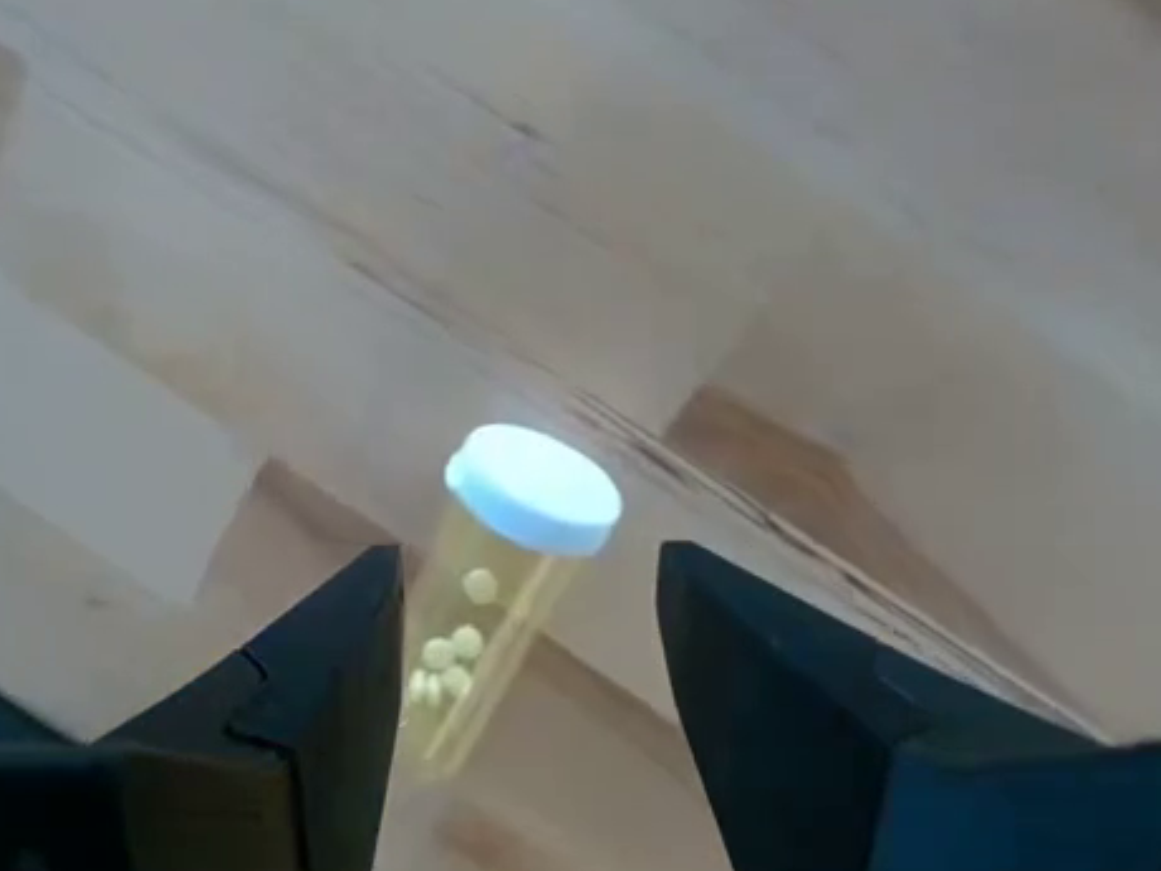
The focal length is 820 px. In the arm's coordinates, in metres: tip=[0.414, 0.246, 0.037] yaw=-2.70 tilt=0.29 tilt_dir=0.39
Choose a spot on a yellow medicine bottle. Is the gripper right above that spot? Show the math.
Yellow medicine bottle: pixel (488, 574)
Going straight down, the gripper lands at: (583, 483)
Offset right in the picture ≈ -0.017 m
Offset up in the picture ≈ -0.022 m
Picture right, in the arm's axes = (cos(yaw), sin(yaw)) = (cos(-2.70), sin(-2.70)) = (-0.904, -0.427)
Picture up, in the arm's axes = (-sin(yaw), cos(yaw)) = (0.427, -0.904)
Move = offset right × picture right + offset up × picture up = -0.017 × (-0.904, -0.427) + (-0.022) × (0.427, -0.904) = (0.006, 0.027) m
Goal = tip + move = (0.414, 0.246) + (0.006, 0.027) = (0.420, 0.273) m
Length of the move = √(0.006² + 0.027²) = 0.028 m
Lined up (within 0.02 m)? 0.028 ≥ 0.02, so no
